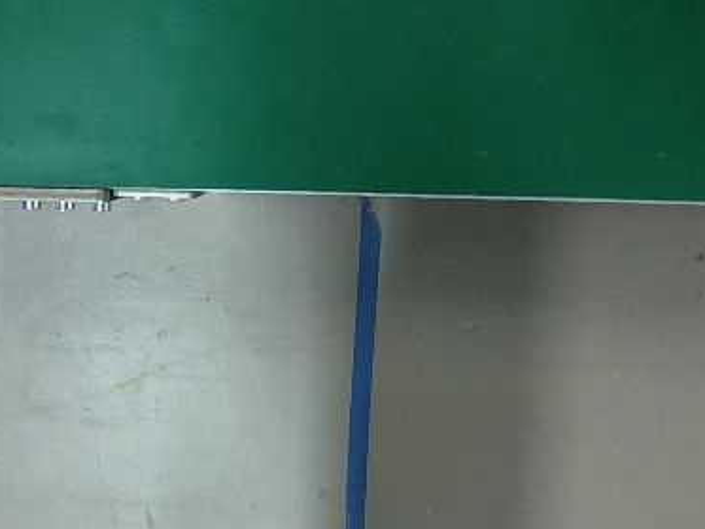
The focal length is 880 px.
Could you estimate how far the point at x=197, y=407 is from the camera in m? Format: JSON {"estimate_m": 0.436}
Say which is more distant from the camera: the point at x=547, y=152 or the point at x=36, y=369. Format: JSON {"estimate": "point at x=36, y=369"}
how far away is the point at x=189, y=273 from the point at x=292, y=252
Report lengths in m. Format: JSON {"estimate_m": 0.051}
